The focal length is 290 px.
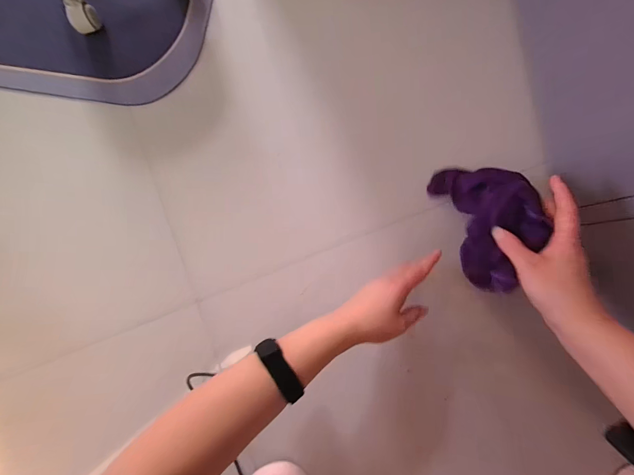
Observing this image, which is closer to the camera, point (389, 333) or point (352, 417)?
point (389, 333)

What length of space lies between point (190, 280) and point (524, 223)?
1.564 feet

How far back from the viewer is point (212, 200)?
0.49 meters

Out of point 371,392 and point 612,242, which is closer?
point 612,242

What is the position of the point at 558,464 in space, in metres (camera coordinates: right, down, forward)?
(0.426, 0.400, 0.513)

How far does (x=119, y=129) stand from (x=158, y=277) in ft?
2.33

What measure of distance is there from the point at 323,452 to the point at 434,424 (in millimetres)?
185

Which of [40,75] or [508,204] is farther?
[40,75]

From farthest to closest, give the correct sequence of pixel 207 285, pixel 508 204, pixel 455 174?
1. pixel 207 285
2. pixel 455 174
3. pixel 508 204

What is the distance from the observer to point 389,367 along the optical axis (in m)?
0.48

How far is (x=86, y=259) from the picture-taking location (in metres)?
0.86

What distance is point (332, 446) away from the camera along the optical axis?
44.1 cm

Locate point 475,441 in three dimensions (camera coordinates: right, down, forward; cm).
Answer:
(30.8, 39.8, 56.7)

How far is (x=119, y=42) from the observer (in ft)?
1.70

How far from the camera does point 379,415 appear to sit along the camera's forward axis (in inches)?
18.03

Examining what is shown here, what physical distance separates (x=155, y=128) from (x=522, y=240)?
553 mm

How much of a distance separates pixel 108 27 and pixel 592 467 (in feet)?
3.65

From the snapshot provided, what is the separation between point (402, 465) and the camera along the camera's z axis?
17.50 inches

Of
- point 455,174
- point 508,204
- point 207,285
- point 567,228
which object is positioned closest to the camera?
point 567,228

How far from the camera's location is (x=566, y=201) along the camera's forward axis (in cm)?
32.1

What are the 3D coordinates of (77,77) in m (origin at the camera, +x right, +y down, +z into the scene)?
(-0.420, -0.280, 0.509)

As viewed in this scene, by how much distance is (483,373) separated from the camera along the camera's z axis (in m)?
0.60

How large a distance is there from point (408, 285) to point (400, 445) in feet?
0.94
